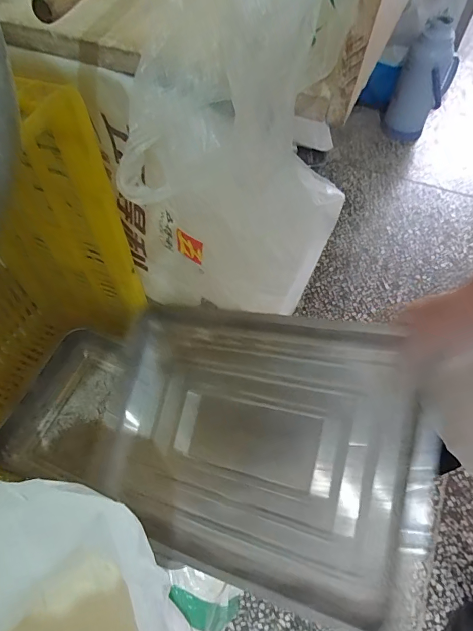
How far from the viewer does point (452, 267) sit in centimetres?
131.8

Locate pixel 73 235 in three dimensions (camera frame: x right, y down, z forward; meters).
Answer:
(-0.242, -0.115, 0.575)

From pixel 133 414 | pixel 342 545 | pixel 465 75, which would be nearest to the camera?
pixel 342 545

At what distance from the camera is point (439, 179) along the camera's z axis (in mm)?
1571

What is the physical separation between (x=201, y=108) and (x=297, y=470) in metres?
0.427

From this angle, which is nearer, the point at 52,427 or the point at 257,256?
the point at 257,256

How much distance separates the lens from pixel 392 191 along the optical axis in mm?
1544

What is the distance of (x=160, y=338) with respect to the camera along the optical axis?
0.620 metres

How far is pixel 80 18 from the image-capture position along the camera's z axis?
1.395 feet

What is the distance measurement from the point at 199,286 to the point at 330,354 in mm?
209

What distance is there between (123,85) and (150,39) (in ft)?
0.203

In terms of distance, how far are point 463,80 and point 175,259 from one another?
6.505 ft

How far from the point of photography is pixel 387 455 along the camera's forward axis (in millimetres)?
462

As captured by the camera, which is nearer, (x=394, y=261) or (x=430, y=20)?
(x=394, y=261)

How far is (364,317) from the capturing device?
1212 millimetres

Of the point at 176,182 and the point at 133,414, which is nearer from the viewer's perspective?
the point at 176,182

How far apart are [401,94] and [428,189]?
1.219 feet

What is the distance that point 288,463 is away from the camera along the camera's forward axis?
1.678 ft

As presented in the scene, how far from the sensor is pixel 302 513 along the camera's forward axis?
47.6cm

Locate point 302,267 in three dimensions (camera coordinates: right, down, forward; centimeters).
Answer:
(7.2, -5.2, 45.5)

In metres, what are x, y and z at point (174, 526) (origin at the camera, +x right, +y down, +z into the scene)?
(-0.088, 0.299, 0.528)

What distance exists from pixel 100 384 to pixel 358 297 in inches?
33.43

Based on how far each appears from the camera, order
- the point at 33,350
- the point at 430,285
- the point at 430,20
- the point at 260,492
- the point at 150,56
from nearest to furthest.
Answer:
1. the point at 150,56
2. the point at 260,492
3. the point at 33,350
4. the point at 430,285
5. the point at 430,20
